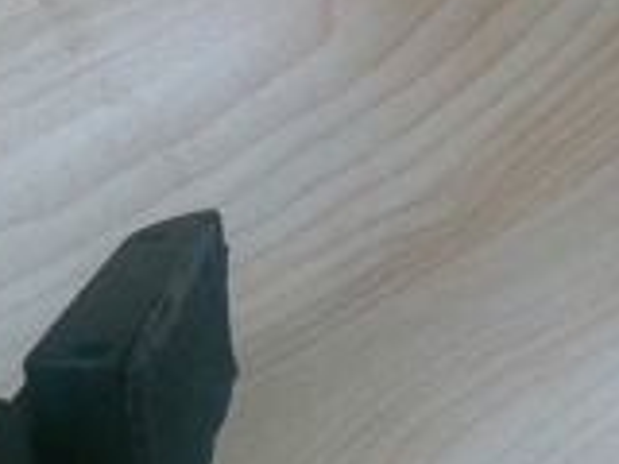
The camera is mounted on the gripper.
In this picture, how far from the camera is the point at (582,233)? roughly 229 mm
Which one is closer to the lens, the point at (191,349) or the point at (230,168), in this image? the point at (191,349)
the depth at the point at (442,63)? roughly 242 mm
